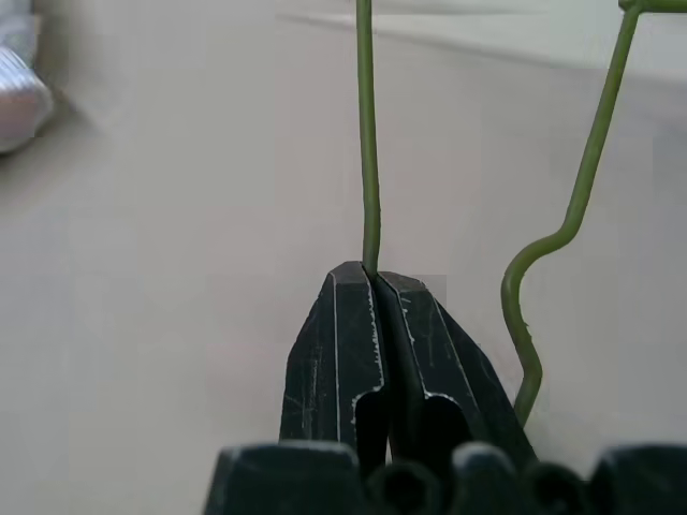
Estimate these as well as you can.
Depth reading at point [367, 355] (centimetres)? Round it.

6 centimetres

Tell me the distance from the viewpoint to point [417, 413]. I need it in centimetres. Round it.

6 centimetres

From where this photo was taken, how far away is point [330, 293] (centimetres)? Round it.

8 centimetres

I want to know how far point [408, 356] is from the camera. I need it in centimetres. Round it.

6 centimetres

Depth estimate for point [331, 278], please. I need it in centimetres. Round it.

8 centimetres

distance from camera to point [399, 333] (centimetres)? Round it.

7 centimetres

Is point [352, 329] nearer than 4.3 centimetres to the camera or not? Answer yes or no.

no

